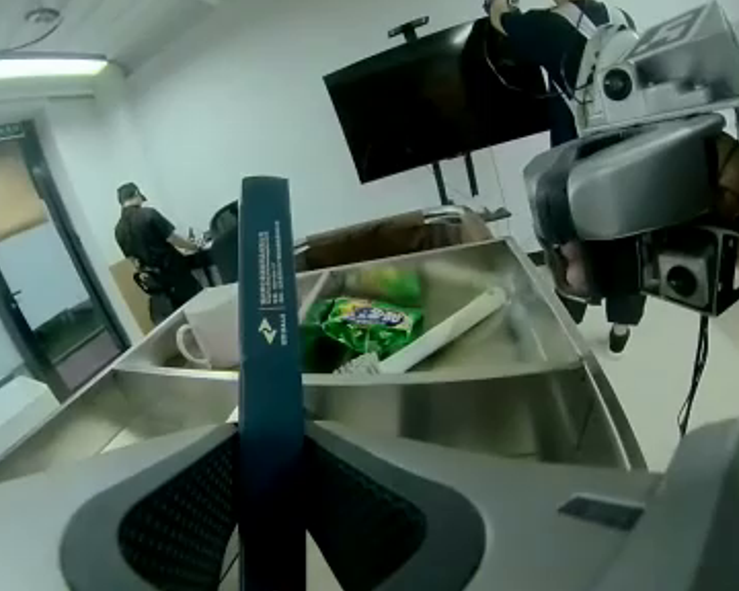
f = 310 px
1. What depth does the camera see the spot at pixel [378, 366] at in metres? Number only.
0.284
2. Say the depth of the slim blue box at [265, 360]. Answer in metres. Number only.
0.097
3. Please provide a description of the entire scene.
A gripper holds a slim dark blue object upright in front of a metal sink or tray containing a white mug, a green package and a white-handled brush. Behind it is a room with white walls, a large dark screen on a stand and two people in dark clothing. Part of a robotic device is visible at the upper right.
4. How far is the spot at pixel [70, 401] from me, looking through this camera in metres? Number only.
0.231
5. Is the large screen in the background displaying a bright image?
No, it is dark.
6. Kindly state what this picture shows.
The picture shows a close view of a robotic gripper grasping a narrow dark blue object over a metal basin of household items, with people working in the room beyond.
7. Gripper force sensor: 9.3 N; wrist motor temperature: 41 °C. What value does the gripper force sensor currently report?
The gripper force sensor reports 9.3 N.
